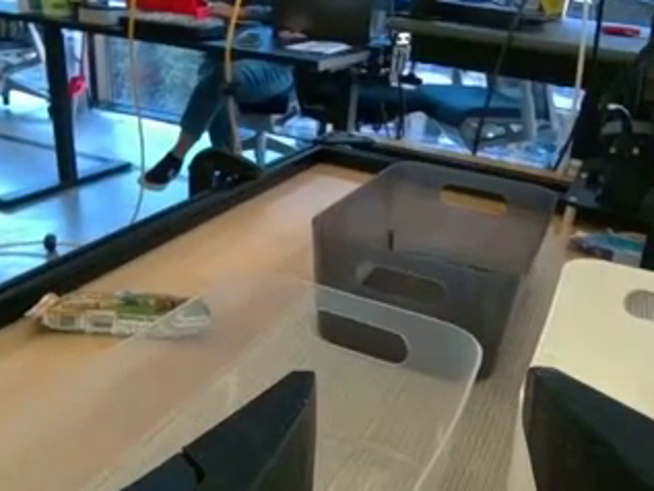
point (x=174, y=430) range from camera (metres)	0.358
point (x=440, y=174) range from camera (metres)	0.585
point (x=310, y=176) range from camera (metres)	0.798
point (x=242, y=304) range from camera (metres)	0.494
point (x=217, y=15) range from camera (metres)	2.380
point (x=256, y=71) range from camera (metres)	2.948
depth of point (x=518, y=46) (metres)	1.076
true distance point (x=440, y=174) to point (x=174, y=430) (metres)	0.333
